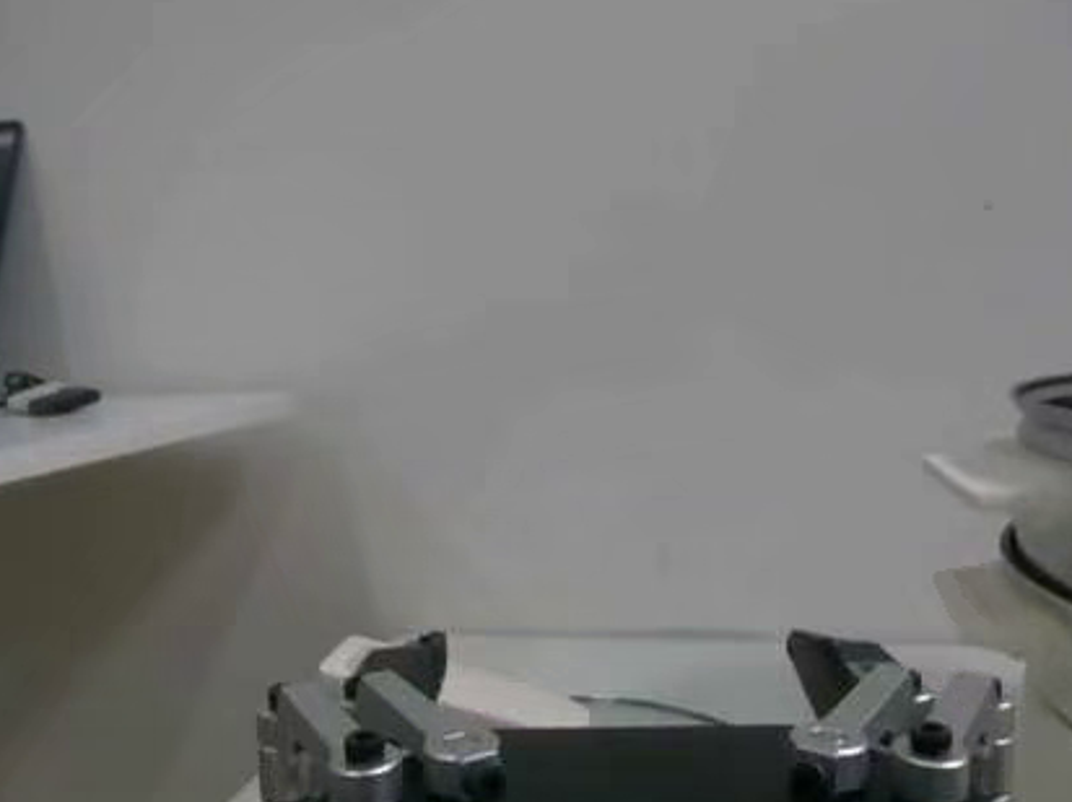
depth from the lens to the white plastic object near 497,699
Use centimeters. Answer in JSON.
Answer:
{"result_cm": 43}
